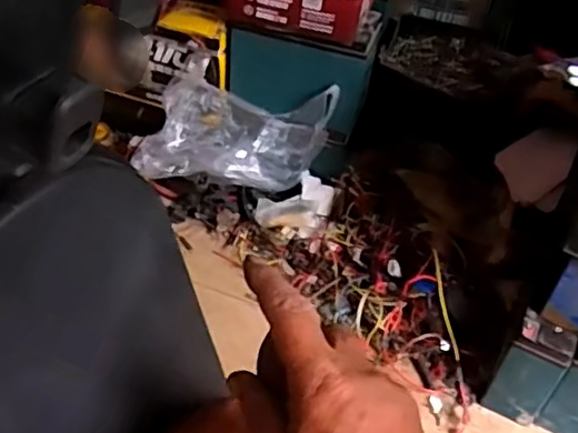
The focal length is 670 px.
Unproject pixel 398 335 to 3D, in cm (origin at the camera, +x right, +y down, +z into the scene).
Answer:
(16.7, 18.3, 103.2)

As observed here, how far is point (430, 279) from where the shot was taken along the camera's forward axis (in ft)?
3.321

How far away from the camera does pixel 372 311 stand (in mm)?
1051

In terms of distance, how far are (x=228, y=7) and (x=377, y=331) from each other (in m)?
0.558

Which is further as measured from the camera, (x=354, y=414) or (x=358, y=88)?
(x=358, y=88)

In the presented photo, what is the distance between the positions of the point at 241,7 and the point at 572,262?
24.09 inches

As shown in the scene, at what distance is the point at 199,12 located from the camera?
1.137m

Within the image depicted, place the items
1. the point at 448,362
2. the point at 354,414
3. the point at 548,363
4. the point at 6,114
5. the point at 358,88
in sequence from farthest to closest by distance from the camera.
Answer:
the point at 358,88, the point at 448,362, the point at 548,363, the point at 354,414, the point at 6,114

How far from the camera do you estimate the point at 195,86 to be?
45.69 inches

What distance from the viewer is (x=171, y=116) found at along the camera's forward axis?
1.153 metres

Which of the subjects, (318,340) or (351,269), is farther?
(351,269)

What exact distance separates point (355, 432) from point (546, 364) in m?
0.660

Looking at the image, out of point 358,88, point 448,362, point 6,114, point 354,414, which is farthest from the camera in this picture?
point 358,88

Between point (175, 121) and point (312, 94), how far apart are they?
24.2 cm

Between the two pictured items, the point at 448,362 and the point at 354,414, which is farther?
the point at 448,362

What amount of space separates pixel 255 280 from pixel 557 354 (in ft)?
2.094

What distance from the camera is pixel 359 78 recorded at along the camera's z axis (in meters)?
1.113

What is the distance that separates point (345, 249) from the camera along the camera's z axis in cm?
115.0

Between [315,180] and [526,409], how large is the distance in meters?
0.519

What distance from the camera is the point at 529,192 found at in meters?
1.033

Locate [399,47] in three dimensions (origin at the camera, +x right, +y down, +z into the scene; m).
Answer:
(0.218, -0.334, 1.328)

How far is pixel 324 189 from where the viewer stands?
3.998ft

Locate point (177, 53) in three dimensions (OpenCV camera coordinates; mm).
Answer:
(-195, -284, 1170)
